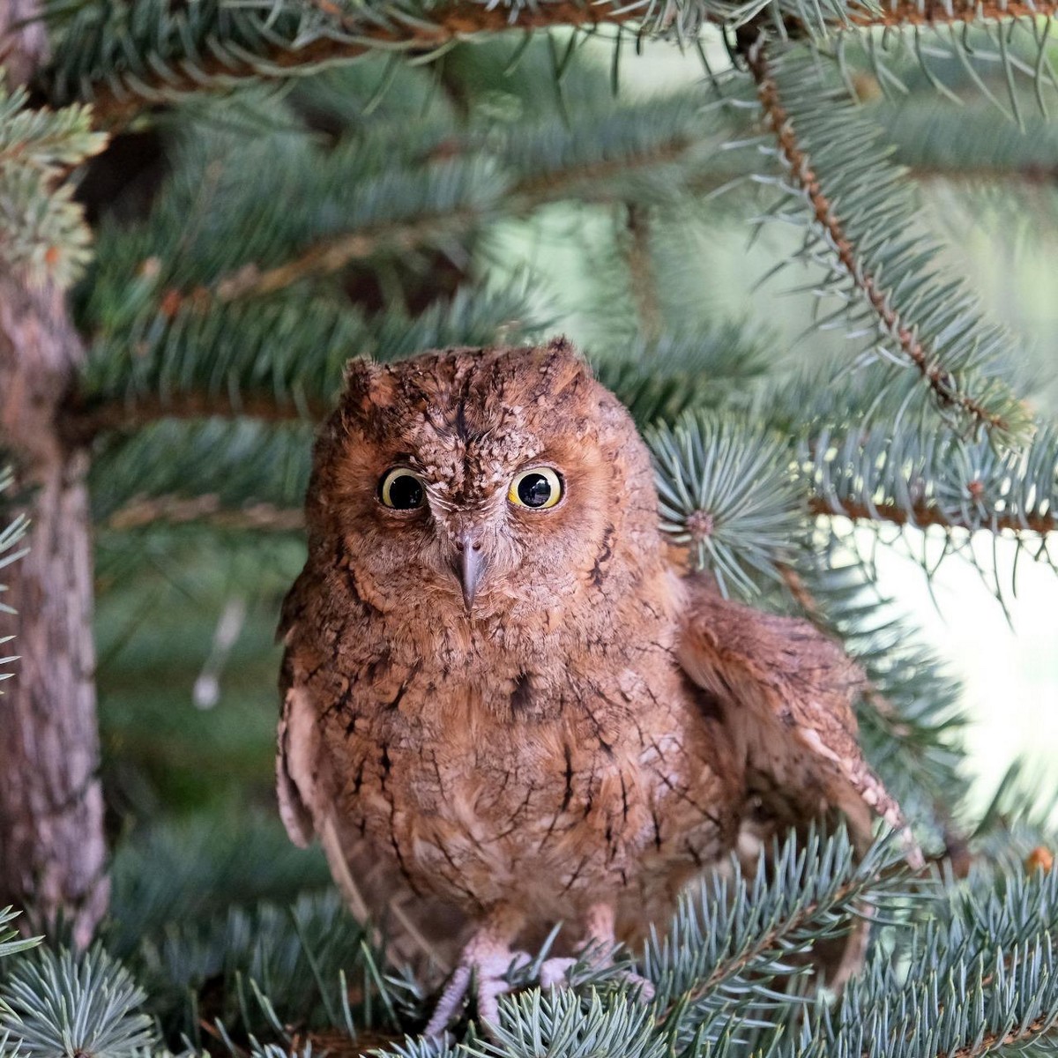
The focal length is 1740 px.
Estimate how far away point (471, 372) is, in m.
0.349
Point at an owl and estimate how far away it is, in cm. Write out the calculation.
Location: (531, 677)
Endpoints: (356, 360), (838, 973)
Span in pixels = √((838 − 356)² + (973 − 360)²) = 780 px
Physical span ≈ 16.5 cm
Depth = focal length × physical span / span in pixels = 1740 × 16.5 / 780 = 36.8 cm
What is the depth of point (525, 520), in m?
0.354
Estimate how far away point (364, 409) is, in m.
0.356
